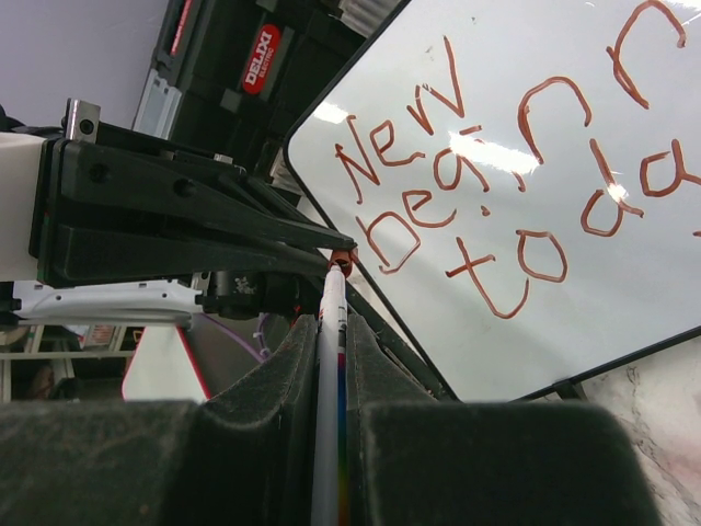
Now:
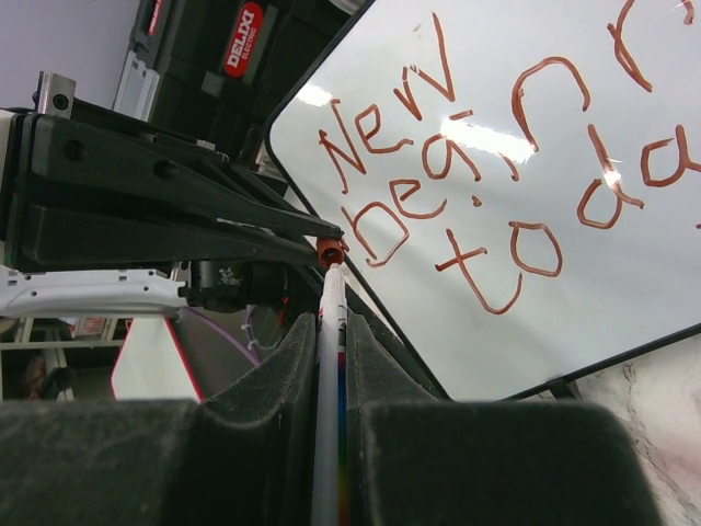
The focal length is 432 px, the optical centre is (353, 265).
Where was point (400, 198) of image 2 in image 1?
[412, 208]
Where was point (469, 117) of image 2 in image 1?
[478, 132]
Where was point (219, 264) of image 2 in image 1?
[235, 274]
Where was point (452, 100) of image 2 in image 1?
[462, 116]
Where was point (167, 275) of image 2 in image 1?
[187, 284]
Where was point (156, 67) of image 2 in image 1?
[178, 85]
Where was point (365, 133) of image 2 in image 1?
[379, 146]
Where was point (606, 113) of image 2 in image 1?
[606, 128]
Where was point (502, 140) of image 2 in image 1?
[508, 154]
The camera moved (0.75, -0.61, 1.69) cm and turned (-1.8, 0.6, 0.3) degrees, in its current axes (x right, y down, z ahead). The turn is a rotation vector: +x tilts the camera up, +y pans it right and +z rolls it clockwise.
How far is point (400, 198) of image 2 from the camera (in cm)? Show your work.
Same point in image 1: (412, 208)
Lens distortion: small
Corrected for the turn = (412, 208) rotated by (1.8, -0.6, -0.3) degrees = (407, 194)
Shift in x = 407 - 400 = 7 px, too small to triangulate
Estimated depth: about 32.3 cm
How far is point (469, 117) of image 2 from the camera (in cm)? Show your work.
Same point in image 1: (478, 132)
Lens distortion: small
Corrected for the turn = (478, 132) rotated by (1.8, -0.6, -0.3) degrees = (474, 117)
Shift in x = 474 - 469 = 5 px, too small to triangulate
Estimated depth: about 28.2 cm
